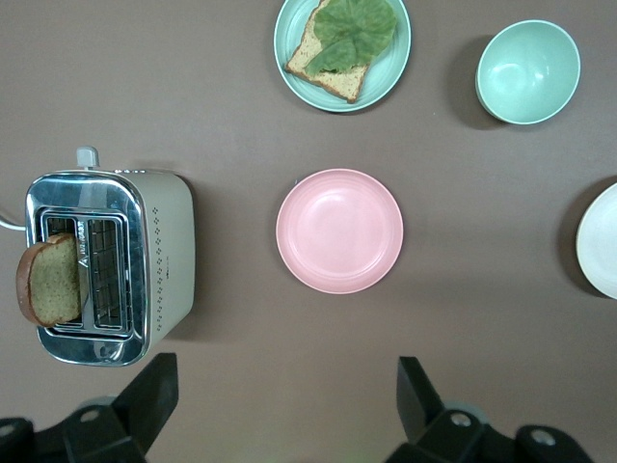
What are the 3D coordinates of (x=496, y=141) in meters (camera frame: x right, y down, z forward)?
(0.284, -0.145, 0.571)

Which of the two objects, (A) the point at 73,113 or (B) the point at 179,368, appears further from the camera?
(B) the point at 179,368

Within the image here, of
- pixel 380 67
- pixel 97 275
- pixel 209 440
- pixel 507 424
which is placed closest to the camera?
pixel 97 275

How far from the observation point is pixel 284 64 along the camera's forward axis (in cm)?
55.3

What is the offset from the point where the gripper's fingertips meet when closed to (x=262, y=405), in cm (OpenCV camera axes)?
(-7.7, 24.3, 50.4)

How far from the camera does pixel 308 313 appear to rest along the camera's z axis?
636 millimetres

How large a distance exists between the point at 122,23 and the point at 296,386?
65.9cm

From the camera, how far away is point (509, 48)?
0.528 meters

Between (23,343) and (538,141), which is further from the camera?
(23,343)

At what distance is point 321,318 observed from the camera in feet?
2.086

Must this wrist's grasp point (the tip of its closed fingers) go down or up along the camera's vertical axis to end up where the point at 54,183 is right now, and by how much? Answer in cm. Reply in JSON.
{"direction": "up", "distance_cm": 12.5}

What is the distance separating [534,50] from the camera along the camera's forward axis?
1.727 feet

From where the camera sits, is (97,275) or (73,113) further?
(73,113)

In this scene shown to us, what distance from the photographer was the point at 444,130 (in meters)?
0.574

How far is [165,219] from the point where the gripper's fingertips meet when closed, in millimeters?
394

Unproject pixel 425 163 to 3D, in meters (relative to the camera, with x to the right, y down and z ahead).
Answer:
(0.179, -0.113, 0.584)

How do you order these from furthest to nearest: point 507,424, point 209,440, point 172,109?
point 209,440
point 507,424
point 172,109

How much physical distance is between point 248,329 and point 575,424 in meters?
0.584

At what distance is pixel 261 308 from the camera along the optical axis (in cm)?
63.9

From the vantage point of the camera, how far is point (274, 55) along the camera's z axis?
1.877 ft

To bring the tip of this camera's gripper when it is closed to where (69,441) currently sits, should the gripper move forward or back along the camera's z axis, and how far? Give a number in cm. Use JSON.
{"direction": "back", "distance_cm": 6.9}

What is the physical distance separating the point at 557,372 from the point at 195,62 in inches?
30.73

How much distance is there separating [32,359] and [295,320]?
0.494 metres

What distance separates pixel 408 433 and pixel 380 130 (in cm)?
51.1

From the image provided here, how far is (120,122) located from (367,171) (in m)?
0.409

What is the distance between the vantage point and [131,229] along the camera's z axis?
0.445 m

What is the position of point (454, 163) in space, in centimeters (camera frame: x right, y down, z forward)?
(22.3, -11.3, 58.1)
